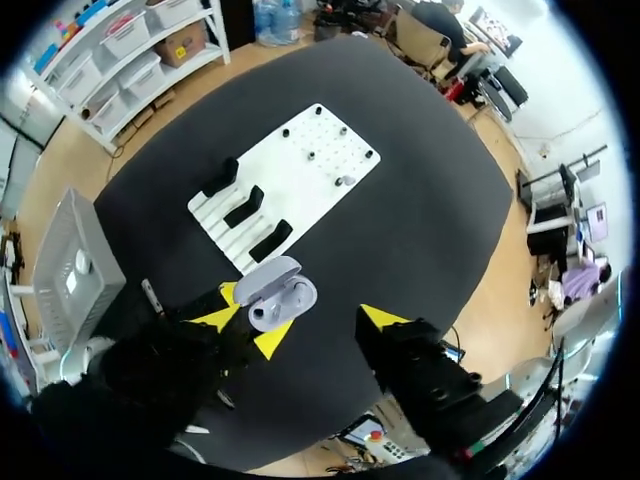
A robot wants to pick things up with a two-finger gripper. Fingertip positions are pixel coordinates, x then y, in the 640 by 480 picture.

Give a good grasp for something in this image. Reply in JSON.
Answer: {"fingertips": [[329, 195], [358, 175]]}

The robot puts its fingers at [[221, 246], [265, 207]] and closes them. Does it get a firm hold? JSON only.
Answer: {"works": false, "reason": "misses"}

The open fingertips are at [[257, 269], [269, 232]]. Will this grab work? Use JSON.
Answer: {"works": false, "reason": "finger_hits_object"}

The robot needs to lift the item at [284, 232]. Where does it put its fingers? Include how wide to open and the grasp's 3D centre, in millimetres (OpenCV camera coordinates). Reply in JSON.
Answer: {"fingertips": [[261, 232], [281, 254]], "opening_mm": 42, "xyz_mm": [-50, 14, 291]}

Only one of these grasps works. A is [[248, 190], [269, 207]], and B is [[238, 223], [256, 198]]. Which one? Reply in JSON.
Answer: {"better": "A", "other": "too_narrow"}

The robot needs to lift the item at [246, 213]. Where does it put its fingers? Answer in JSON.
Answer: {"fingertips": [[236, 196], [259, 225]]}

